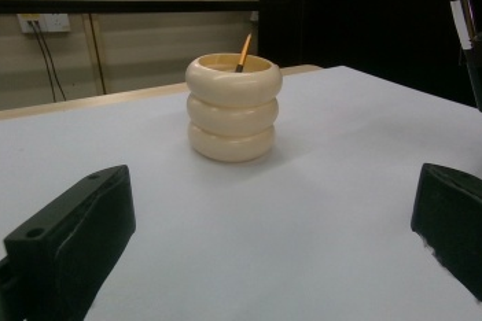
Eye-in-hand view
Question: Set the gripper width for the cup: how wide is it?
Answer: 9.6 centimeters.

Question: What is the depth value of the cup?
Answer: 28.7 centimeters.

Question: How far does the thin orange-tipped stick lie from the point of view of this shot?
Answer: 34.0 centimeters.

